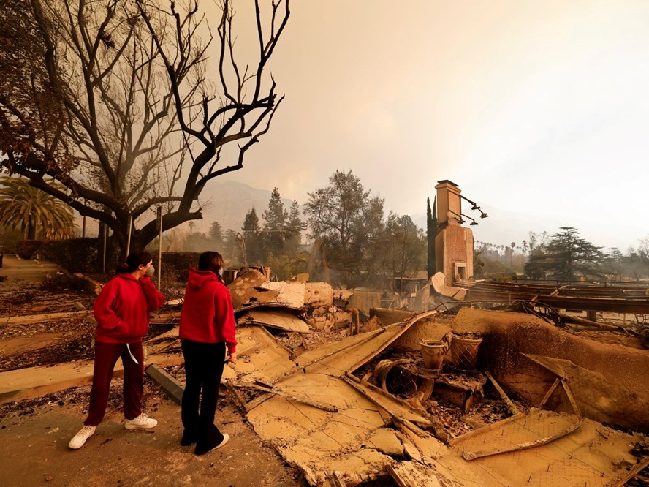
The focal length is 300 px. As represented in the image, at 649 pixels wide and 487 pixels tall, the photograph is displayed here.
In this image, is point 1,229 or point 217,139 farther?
point 1,229

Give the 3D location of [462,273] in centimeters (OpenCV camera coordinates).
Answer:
(866, 191, 1905)

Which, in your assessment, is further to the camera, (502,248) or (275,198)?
(502,248)

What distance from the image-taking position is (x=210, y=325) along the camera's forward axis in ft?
8.97

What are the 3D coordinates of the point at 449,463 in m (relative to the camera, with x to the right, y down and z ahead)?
(1.39, 2.47, 3.39)

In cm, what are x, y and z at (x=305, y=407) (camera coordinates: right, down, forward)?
(-26, 214, 390)

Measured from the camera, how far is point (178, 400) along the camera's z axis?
3.77 m

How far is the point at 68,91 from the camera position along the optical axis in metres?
12.7

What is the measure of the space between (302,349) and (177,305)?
168 inches

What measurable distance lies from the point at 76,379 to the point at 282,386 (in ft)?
9.82

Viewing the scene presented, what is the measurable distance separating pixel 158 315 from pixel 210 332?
606 centimetres

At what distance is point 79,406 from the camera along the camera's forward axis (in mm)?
3630

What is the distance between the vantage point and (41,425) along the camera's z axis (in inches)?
125

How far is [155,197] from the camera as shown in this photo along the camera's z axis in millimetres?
14598

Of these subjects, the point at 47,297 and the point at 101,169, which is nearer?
the point at 47,297

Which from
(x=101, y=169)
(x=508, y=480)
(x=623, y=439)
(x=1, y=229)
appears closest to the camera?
(x=508, y=480)

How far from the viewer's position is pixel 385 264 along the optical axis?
31624 mm

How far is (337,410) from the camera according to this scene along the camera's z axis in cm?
396

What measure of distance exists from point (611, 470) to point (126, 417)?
5.51m

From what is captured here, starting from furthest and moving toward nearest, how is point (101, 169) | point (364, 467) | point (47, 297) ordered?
point (101, 169) > point (47, 297) > point (364, 467)

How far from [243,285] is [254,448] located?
20.7 ft

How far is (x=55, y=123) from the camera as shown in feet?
33.6

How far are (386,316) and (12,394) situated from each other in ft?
27.8
